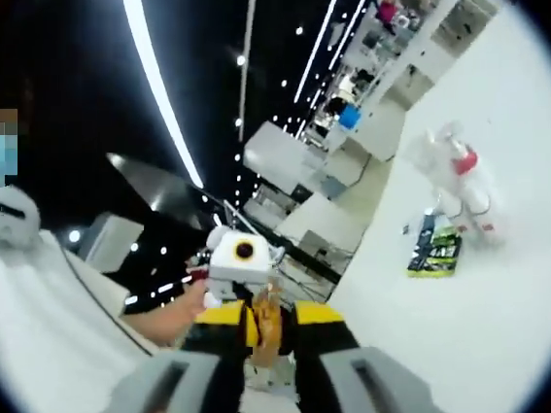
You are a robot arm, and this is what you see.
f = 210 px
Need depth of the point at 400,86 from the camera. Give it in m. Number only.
2.24
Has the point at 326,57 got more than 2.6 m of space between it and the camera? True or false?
true
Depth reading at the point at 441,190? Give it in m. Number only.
0.20
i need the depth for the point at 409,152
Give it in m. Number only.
0.22
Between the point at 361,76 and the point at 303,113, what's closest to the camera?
point at 361,76
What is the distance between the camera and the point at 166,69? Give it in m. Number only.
1.69
